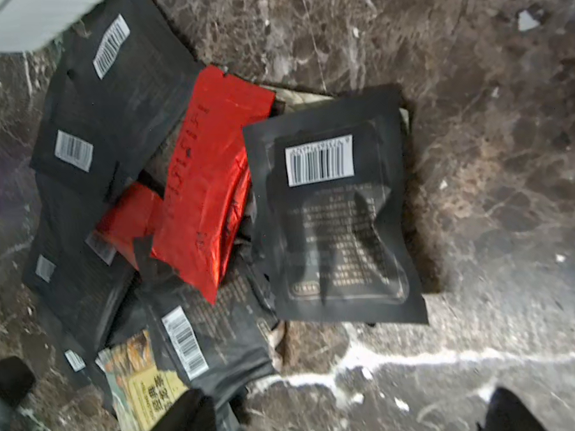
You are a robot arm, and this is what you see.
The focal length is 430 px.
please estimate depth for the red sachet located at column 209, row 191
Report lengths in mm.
216 mm
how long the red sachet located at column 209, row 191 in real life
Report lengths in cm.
10.8 cm
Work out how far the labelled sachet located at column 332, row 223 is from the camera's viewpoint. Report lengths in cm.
18.6 cm
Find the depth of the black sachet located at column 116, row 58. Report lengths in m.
0.255 m
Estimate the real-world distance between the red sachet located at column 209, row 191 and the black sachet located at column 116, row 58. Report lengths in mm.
104 mm
